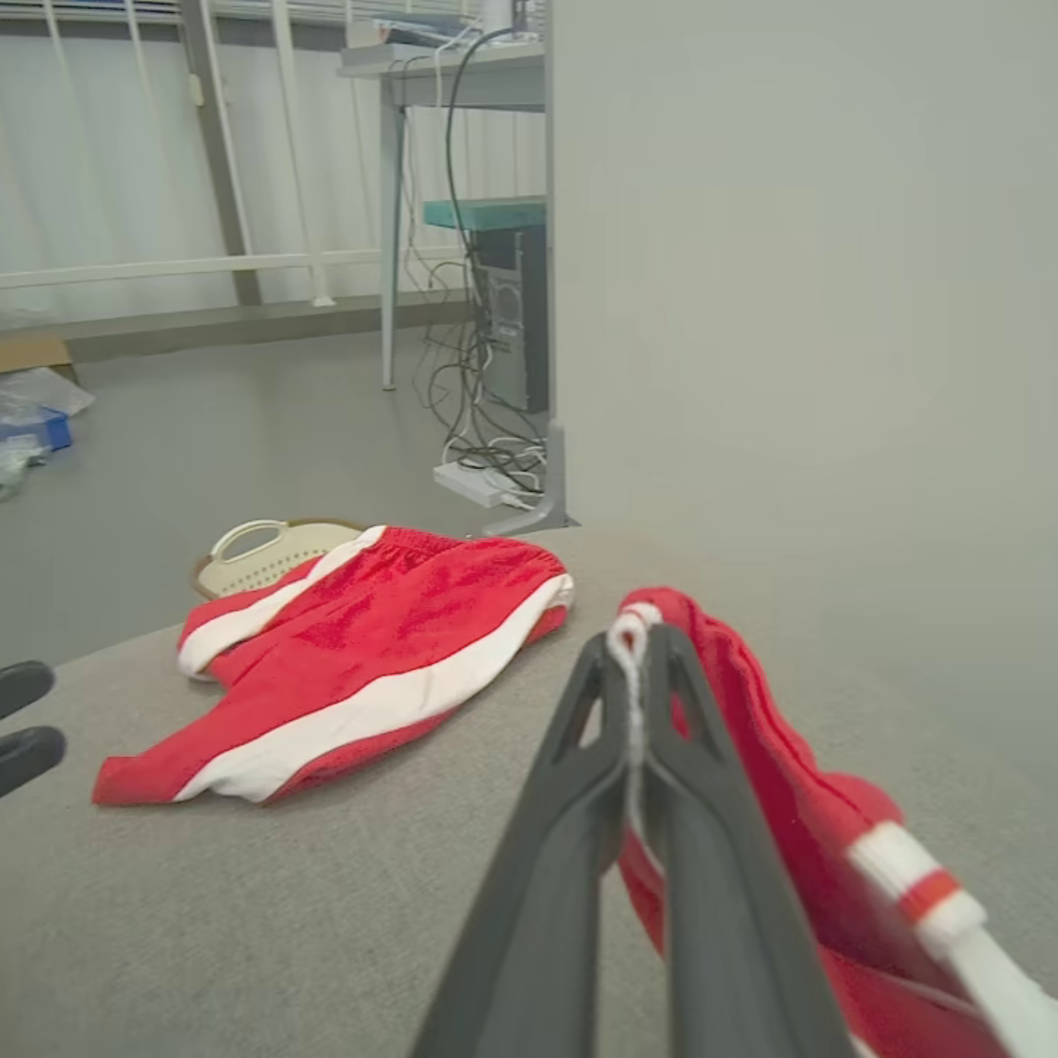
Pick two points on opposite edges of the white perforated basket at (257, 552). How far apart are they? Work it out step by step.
True span ≈ 20.1 cm
Edges: (195, 584), (326, 518)
Apparent span = sqrt((326 - 195)^2 + (584 - 518)^2) = 147 px
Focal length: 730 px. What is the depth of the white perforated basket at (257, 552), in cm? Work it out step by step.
Distance = focal length * true span / apparent span = 730 * 20.1 / 147 = 99.8 cm
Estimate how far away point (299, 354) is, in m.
2.285
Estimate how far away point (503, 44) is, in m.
1.104
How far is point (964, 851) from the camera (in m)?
0.335
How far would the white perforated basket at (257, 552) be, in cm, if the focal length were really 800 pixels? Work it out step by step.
Distance = focal length * true span / apparent span = 800 * 20.1 / 147 = 109.4 cm
